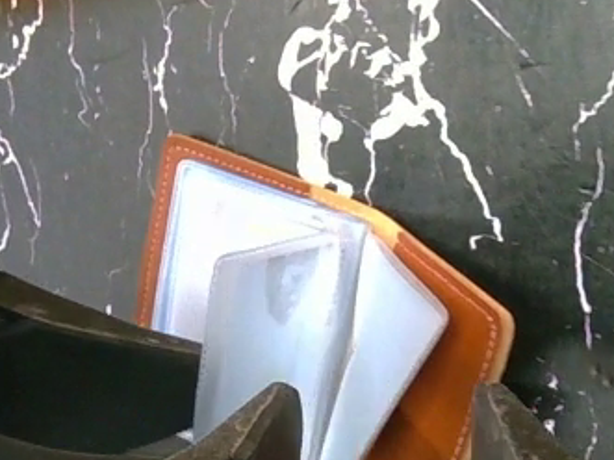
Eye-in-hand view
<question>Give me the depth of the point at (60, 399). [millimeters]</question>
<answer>206 mm.</answer>
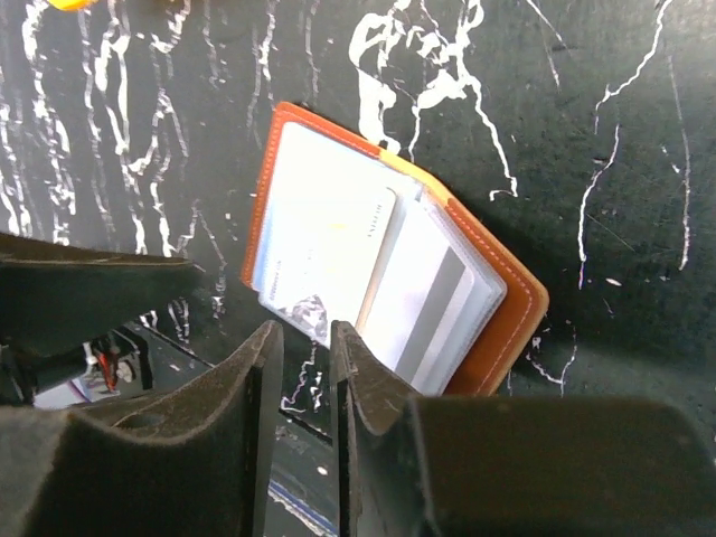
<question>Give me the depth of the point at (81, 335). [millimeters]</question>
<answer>194 mm.</answer>
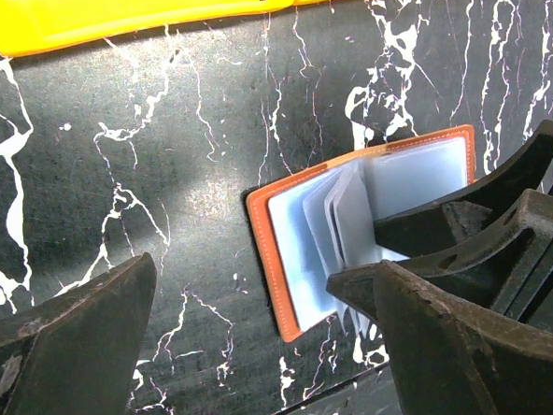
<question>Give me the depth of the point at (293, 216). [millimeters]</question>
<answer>242 mm.</answer>
